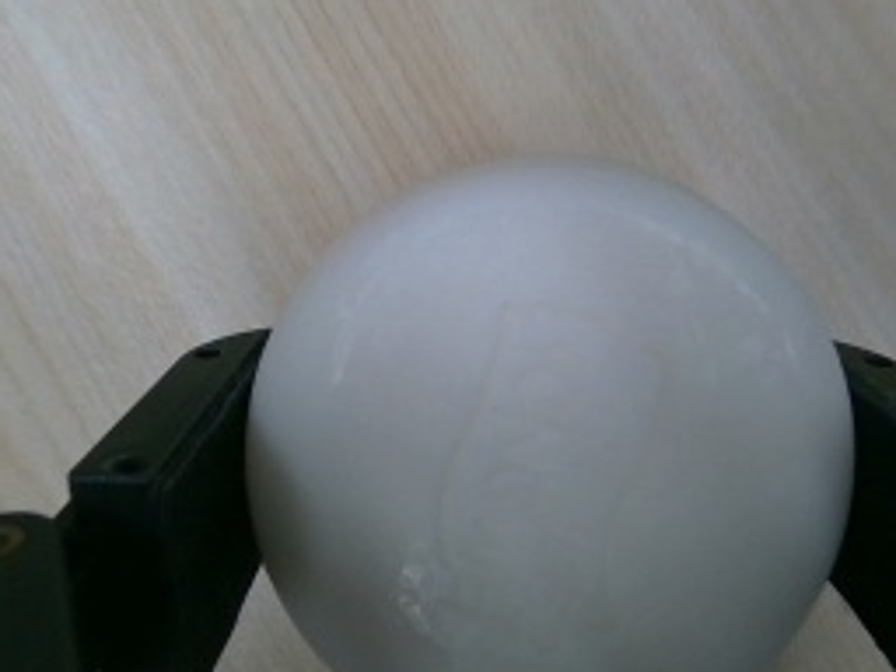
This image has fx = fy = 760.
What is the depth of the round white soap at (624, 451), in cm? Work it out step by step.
True span ≈ 6.0 cm
Edges: (250, 451), (852, 451)
Span in the image = 852 - 250 = 602 px
Depth = focal length · true span / span in the image = 760 · 6.0 / 602 = 7.6 cm
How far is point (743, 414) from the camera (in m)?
0.07
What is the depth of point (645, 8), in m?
0.12
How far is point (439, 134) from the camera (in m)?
0.12
